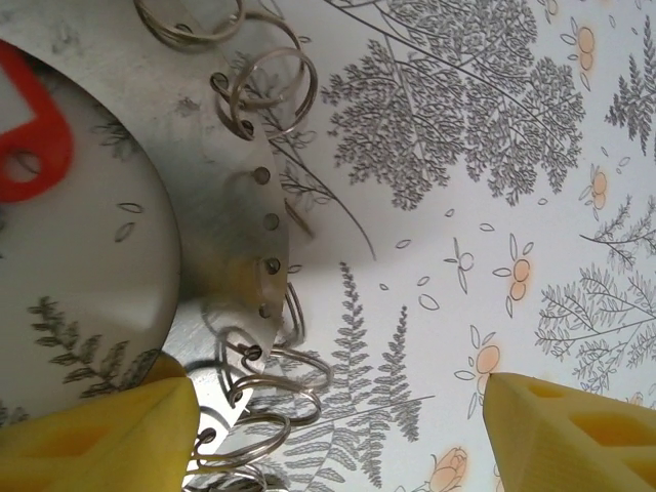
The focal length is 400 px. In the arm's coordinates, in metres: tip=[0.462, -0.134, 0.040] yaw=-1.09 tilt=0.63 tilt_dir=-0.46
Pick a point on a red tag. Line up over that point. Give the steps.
Red tag: pixel (31, 134)
Spot straight below the gripper: (299, 362)
Offset right in the picture ≈ -0.057 m
Offset up in the picture ≈ 0.058 m
Picture right, in the arm's axes = (cos(yaw), sin(yaw)) = (cos(-1.09), sin(-1.09)) = (0.462, -0.887)
Picture up, in the arm's axes = (-sin(yaw), cos(yaw)) = (0.887, 0.462)
Move = offset right * picture right + offset up * picture up = -0.057 * (0.462, -0.887) + 0.058 * (0.887, 0.462) = (0.025, 0.077) m
New position = tip + move = (0.462, -0.134) + (0.025, 0.077) = (0.487, -0.057) m
Length of the move = sqrt(0.025^2 + 0.077^2) = 0.081 m
Lined up to begin with (within 0.02 m)? 0.081 >= 0.02, so no
